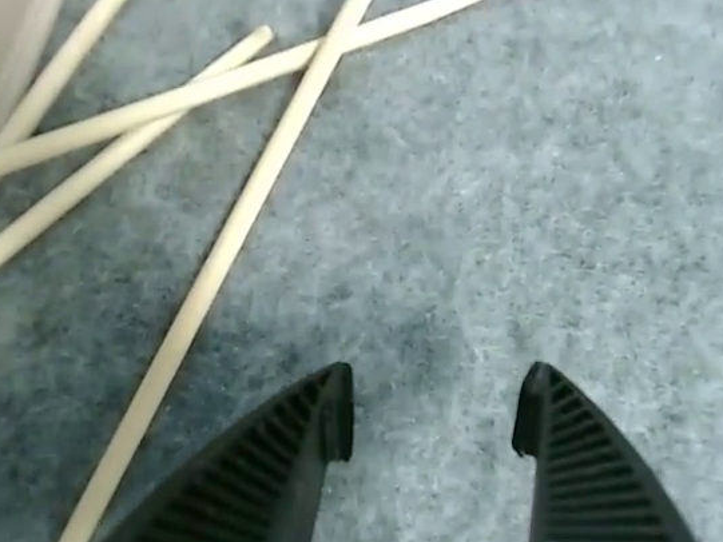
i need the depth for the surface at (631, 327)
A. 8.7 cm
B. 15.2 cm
B

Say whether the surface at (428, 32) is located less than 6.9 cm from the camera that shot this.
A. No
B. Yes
A

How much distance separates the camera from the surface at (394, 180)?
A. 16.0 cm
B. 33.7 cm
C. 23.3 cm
A

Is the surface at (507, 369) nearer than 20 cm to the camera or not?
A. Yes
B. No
A

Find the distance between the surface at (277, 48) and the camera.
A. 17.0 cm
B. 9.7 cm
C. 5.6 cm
A

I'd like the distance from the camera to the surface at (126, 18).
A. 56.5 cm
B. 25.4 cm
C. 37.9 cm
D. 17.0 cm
D

